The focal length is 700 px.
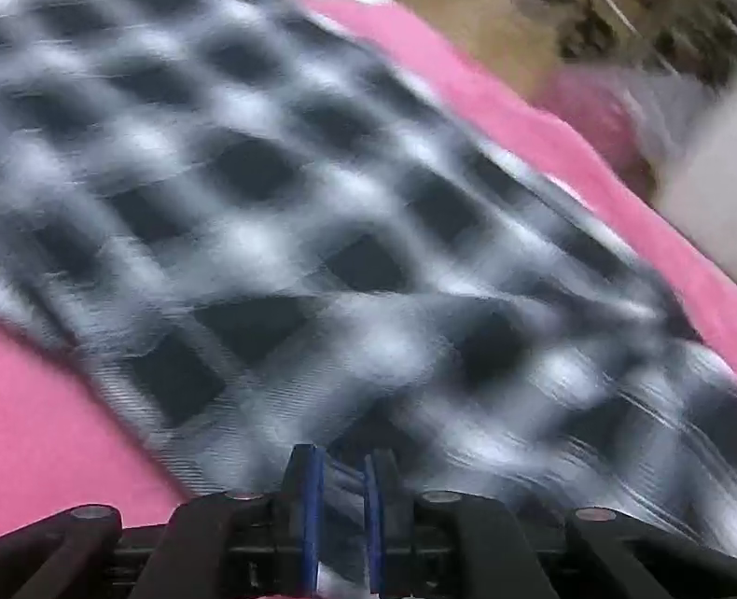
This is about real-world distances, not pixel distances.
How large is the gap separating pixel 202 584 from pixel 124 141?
0.217 metres

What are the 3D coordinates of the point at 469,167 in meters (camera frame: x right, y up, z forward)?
(0.049, 0.064, 0.332)

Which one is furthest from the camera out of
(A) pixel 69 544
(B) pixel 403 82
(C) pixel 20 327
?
(B) pixel 403 82

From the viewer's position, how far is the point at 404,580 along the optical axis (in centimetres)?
9.7

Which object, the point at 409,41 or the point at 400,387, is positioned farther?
the point at 409,41

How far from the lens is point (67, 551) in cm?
7.9

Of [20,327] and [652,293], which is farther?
[652,293]

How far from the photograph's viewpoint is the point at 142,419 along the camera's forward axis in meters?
0.193

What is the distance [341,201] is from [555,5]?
1922 mm

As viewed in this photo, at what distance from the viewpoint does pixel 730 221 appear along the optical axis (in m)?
1.241

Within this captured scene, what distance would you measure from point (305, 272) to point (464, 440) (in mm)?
81

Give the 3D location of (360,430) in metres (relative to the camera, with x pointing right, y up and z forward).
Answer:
(-0.002, -0.042, 0.221)

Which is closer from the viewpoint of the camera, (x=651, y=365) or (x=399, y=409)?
(x=399, y=409)

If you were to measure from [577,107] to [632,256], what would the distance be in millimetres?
1229

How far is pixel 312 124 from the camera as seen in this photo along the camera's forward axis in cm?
30.5

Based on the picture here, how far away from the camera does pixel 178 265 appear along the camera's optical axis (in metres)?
0.230

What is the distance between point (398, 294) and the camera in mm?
258

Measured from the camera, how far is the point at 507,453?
0.235 metres

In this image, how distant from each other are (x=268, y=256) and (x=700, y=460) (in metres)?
0.188

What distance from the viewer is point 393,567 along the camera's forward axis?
96 mm

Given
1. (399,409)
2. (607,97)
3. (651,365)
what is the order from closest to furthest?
(399,409) → (651,365) → (607,97)

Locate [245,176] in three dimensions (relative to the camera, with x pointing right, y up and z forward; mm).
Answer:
(-48, 48, 269)

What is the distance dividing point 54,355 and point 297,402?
0.078 meters
